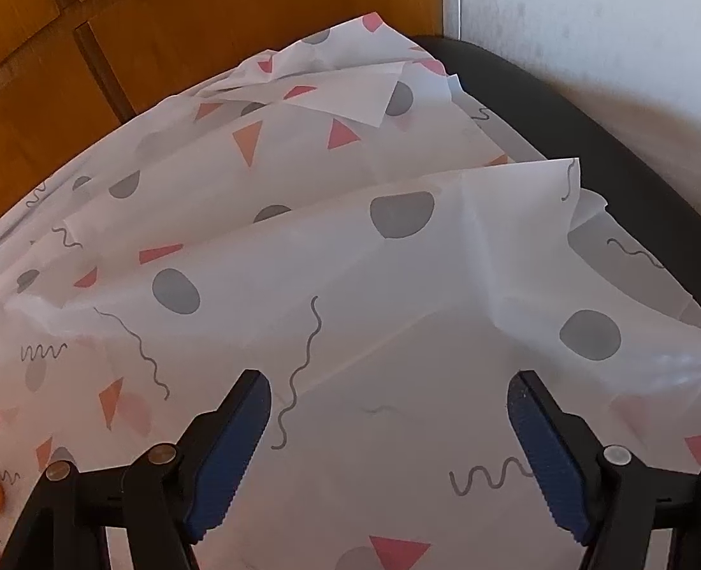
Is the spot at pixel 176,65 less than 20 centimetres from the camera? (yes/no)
no
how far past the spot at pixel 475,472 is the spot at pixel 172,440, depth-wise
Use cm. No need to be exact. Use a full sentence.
Measured from the camera, the spot at pixel 172,440 sits behind the spot at pixel 475,472 by 3 centimetres.
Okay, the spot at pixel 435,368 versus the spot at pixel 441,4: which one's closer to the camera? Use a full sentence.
The spot at pixel 435,368 and the spot at pixel 441,4 differ in depth, and the closer of them is the spot at pixel 435,368.
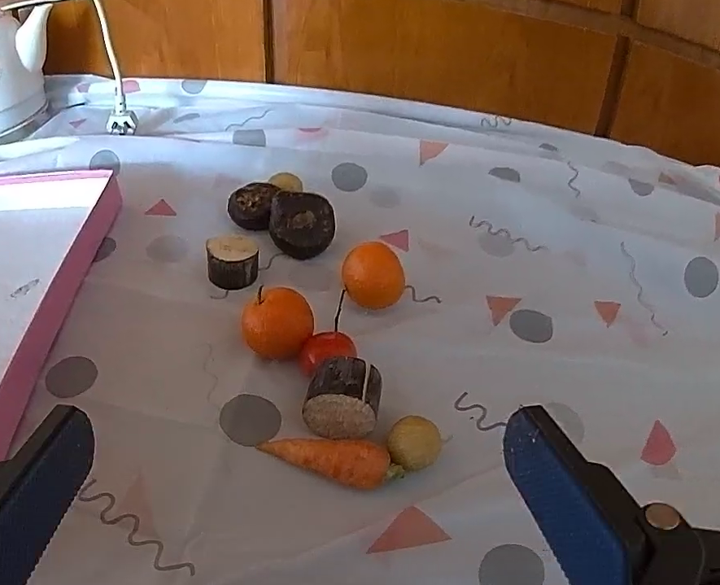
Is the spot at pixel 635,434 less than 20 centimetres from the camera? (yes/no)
no
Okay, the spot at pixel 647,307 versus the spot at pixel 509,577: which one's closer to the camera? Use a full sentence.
The spot at pixel 647,307 and the spot at pixel 509,577 differ in depth, and the closer of them is the spot at pixel 509,577.
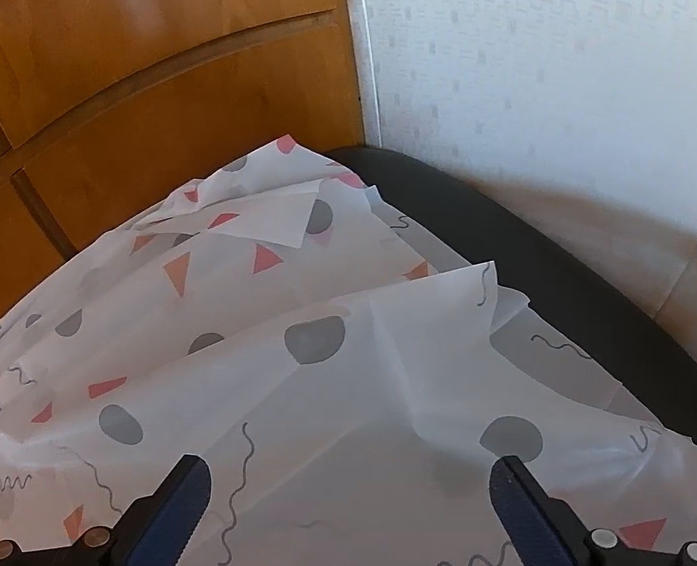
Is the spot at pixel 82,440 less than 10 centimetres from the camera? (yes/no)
no
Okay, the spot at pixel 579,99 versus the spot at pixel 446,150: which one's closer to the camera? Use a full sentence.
The spot at pixel 579,99 and the spot at pixel 446,150 differ in depth, and the closer of them is the spot at pixel 579,99.
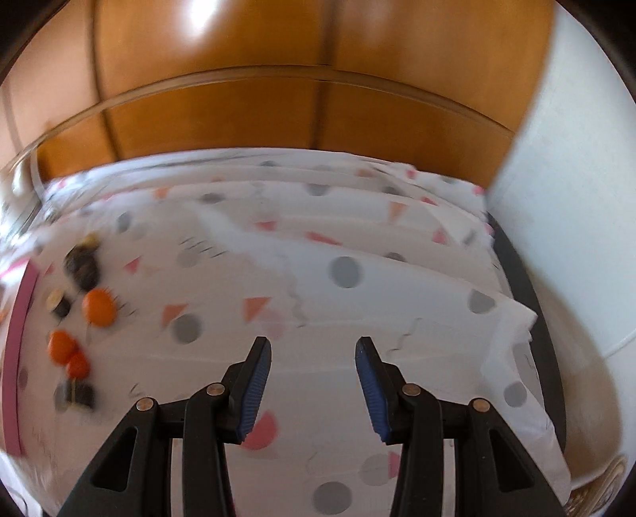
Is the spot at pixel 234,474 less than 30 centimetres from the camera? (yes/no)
yes
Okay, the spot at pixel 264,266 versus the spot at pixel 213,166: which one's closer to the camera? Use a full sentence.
The spot at pixel 264,266 and the spot at pixel 213,166 differ in depth, and the closer of them is the spot at pixel 264,266.
